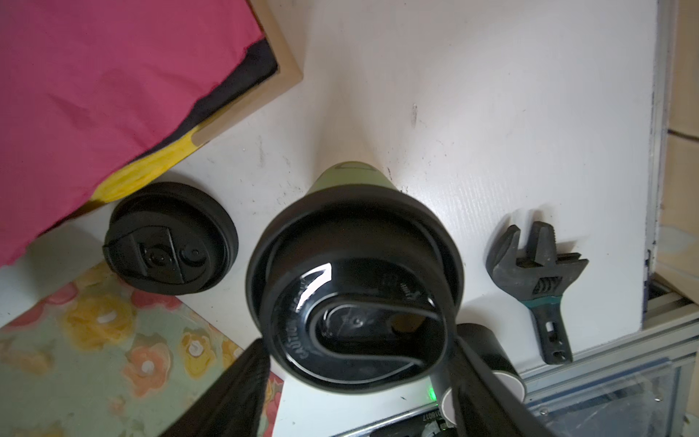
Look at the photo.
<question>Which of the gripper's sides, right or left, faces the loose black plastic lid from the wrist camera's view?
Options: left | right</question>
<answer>left</answer>
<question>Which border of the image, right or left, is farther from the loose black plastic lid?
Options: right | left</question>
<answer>right</answer>
